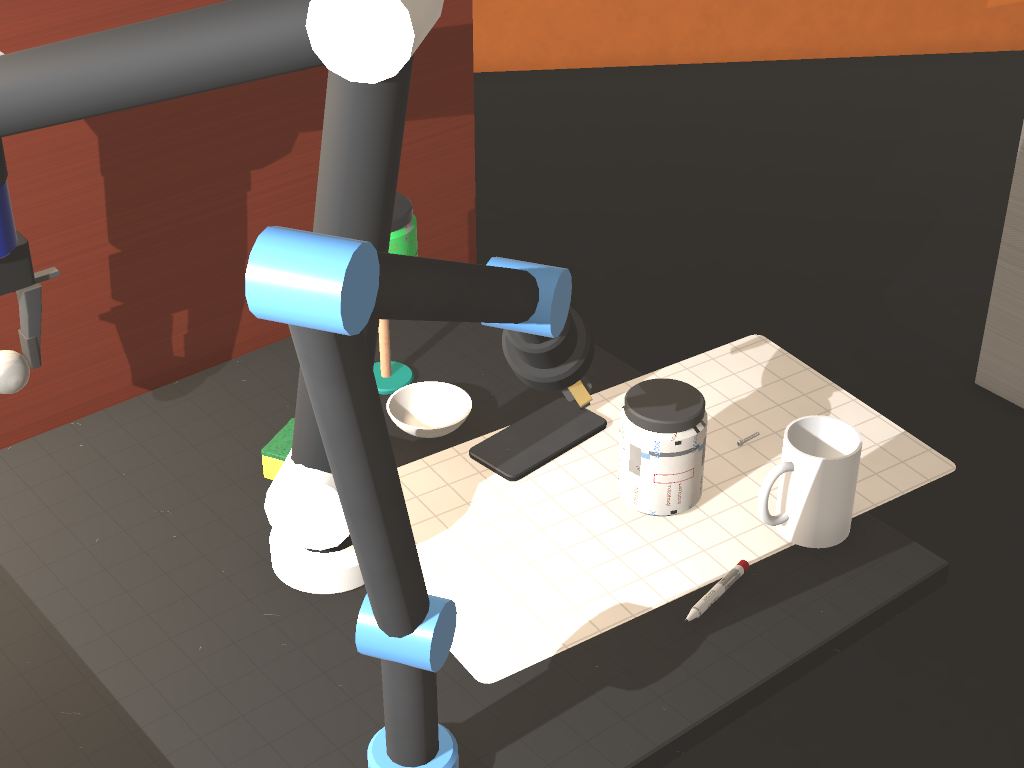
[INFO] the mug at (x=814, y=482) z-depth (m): 1.57
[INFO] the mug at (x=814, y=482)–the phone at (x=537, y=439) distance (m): 0.33
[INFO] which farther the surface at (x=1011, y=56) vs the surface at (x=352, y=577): surface at (x=1011, y=56)
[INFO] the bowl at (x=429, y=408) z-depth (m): 1.81
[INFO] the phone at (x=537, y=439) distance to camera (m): 1.76
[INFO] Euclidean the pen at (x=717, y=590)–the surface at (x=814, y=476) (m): 0.15
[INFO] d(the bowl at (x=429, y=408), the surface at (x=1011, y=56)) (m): 3.29
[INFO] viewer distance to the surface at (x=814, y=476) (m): 1.57
